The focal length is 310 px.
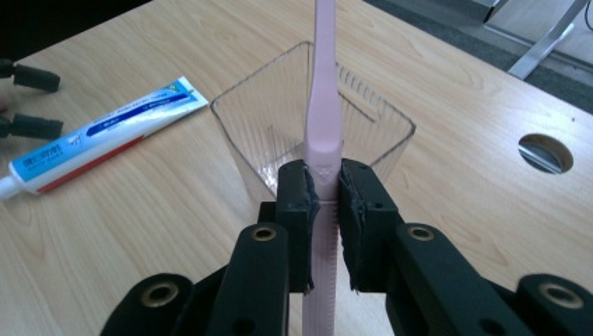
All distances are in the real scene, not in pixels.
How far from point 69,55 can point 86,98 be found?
99 mm

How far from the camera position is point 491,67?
1.223 feet

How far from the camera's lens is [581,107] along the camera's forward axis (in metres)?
1.11

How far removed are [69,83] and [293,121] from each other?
1.020ft

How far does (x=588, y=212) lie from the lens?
0.893 feet

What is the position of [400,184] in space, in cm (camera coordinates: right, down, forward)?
(10.1, 1.6, 29.3)

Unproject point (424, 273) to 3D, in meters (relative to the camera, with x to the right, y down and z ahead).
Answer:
(0.024, 0.020, 0.057)

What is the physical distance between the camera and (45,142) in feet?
1.10

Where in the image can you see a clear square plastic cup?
(276,121)

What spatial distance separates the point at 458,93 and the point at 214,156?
28.6 cm

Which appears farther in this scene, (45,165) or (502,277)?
(45,165)

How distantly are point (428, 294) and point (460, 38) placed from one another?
1576 millimetres

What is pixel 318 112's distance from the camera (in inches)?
3.56

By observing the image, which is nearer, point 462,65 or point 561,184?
point 561,184

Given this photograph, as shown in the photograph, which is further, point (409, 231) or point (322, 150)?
point (322, 150)

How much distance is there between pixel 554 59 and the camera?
1.25 m

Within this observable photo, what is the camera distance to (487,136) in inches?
12.56

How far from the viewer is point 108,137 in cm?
30.1
